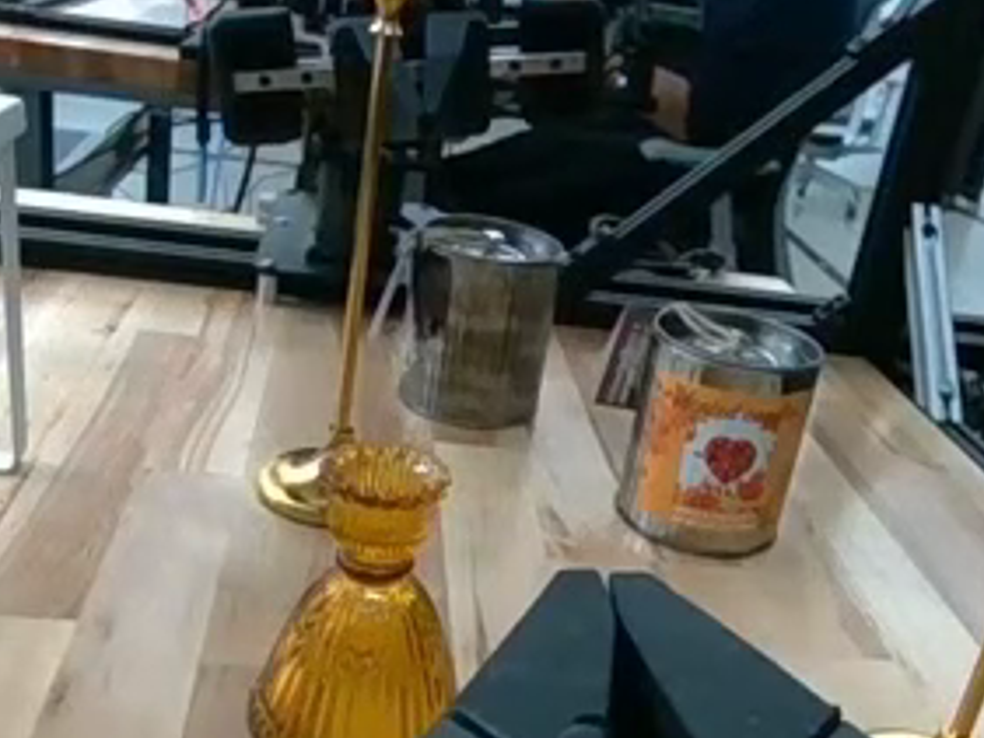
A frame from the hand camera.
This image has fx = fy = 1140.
What's the depth of the orange label in this frame (inches)? Don't use digits.
Nineteen inches.

Compared to 5 inches, is the orange label wider?
No.

